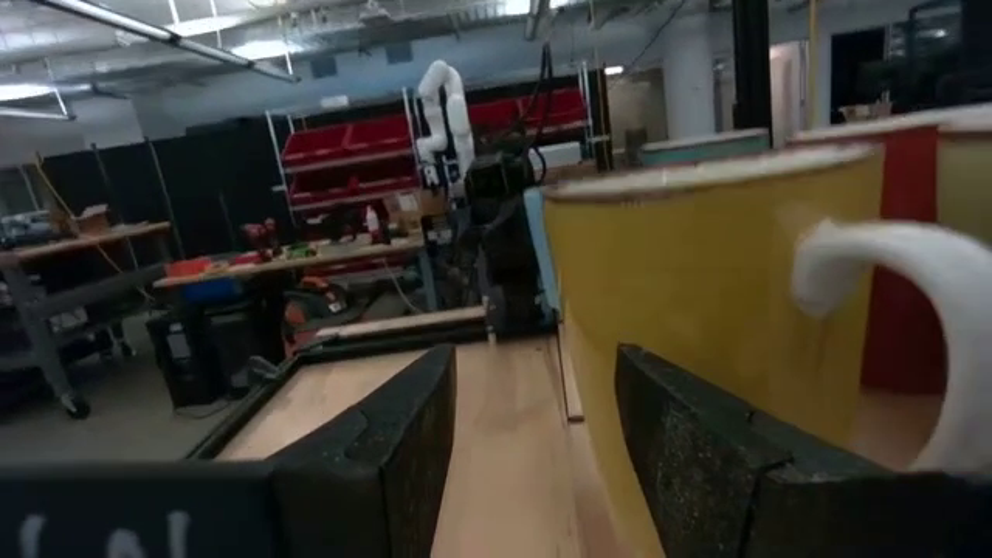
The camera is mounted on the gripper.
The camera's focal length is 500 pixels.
Q: If the hand keeps moving straight where it points, how far until the fingertips are level with the yellow mug at [673, 239]? I need it in cm. Number only.
A: 1.4
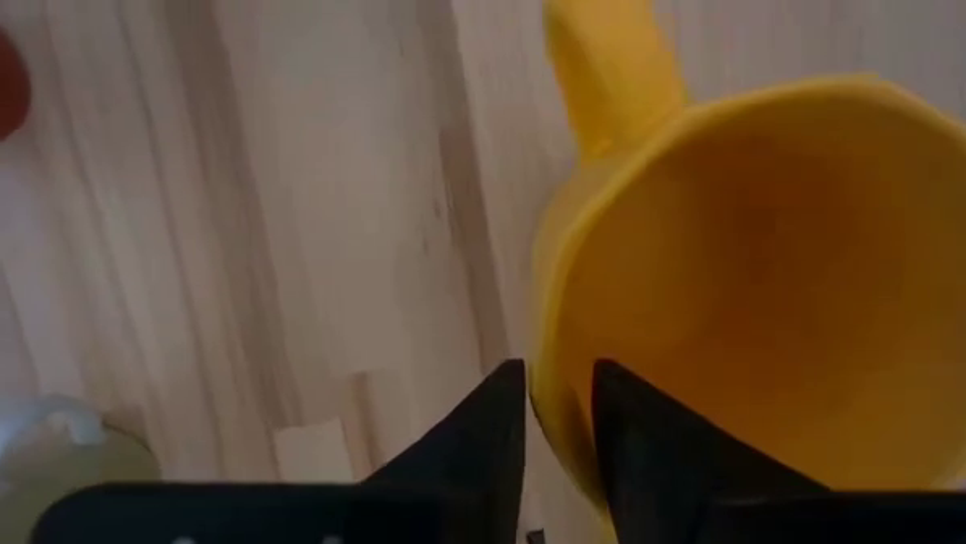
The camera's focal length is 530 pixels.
Q: If the hand keeps moving straight where it points, how far until the fingertips are level with the white mug at [50, 467]? I need it in cm. Number only.
A: 15.5
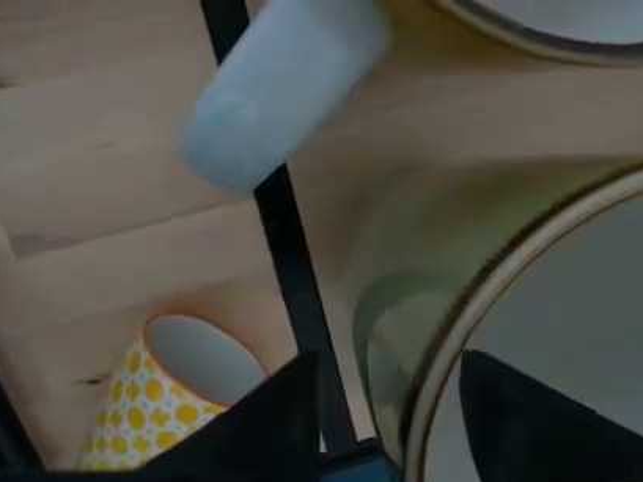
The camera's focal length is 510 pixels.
Q: If the hand keeps moving straight where it points, how far until the fingertips are level with the yellow patterned mug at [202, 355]? I need it in cm. Number only.
A: 21.7
